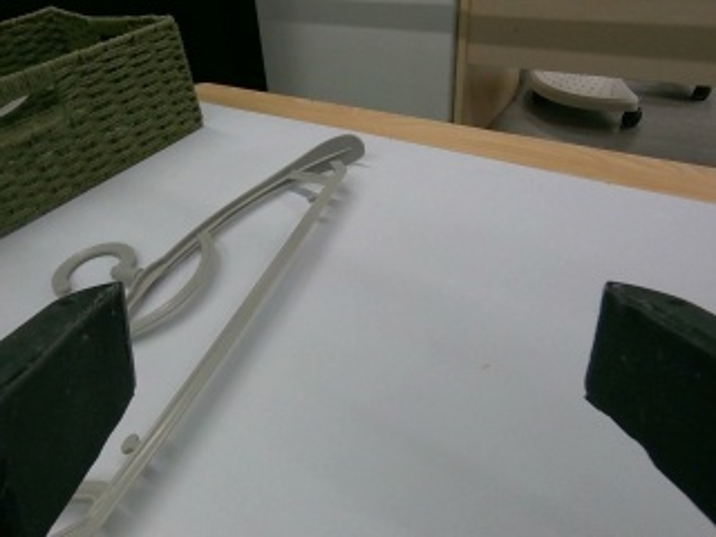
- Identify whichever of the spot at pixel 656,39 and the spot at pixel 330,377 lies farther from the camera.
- The spot at pixel 656,39.
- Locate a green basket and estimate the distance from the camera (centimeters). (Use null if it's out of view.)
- 10,144, 39.2 centimeters
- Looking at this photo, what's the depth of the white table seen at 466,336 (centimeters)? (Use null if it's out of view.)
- 29.3 centimeters.
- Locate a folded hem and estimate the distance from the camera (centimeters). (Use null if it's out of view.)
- null
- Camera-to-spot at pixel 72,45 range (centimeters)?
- 61.1 centimeters.
